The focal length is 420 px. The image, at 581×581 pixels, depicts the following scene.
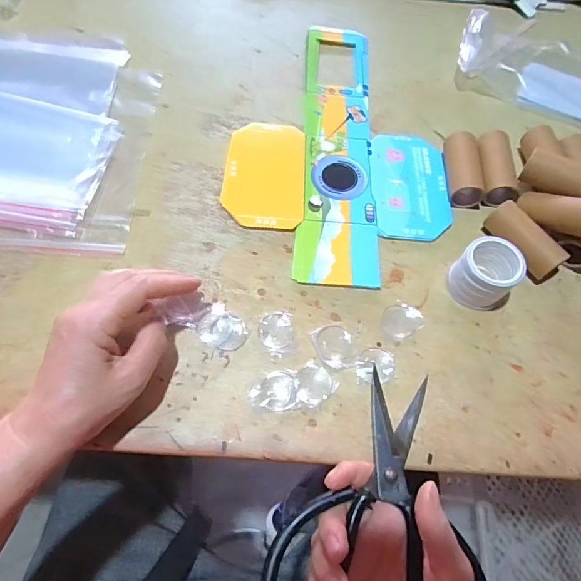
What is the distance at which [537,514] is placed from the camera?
73.9cm

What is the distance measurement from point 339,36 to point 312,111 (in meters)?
0.141

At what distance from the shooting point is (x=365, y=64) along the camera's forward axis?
1.674ft

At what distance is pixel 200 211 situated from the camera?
404 millimetres

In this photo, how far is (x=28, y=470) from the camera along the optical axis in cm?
25.1

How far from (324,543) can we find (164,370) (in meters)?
0.167

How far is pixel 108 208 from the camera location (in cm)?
39.5

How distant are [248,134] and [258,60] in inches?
4.95

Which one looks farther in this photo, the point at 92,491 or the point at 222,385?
the point at 92,491

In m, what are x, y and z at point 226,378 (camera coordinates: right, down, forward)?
(-0.050, 0.069, 0.332)

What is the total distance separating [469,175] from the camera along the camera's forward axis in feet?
1.352

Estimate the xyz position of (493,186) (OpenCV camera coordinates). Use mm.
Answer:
(195, -100, 406)

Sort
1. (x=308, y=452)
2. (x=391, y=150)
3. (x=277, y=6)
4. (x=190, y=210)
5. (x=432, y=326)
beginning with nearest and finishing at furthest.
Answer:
(x=308, y=452), (x=432, y=326), (x=190, y=210), (x=391, y=150), (x=277, y=6)

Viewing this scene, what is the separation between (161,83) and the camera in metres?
0.475

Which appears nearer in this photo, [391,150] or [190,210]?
[190,210]

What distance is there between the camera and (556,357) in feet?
1.170

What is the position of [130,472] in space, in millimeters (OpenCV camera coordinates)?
(-186, 211, 491)

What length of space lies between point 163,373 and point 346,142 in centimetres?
29.5

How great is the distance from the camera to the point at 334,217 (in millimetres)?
400

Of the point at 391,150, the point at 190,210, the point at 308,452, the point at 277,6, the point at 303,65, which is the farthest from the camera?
the point at 277,6

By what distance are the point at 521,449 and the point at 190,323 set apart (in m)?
0.275

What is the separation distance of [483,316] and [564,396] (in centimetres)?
8.7

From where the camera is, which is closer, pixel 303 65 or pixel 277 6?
pixel 303 65
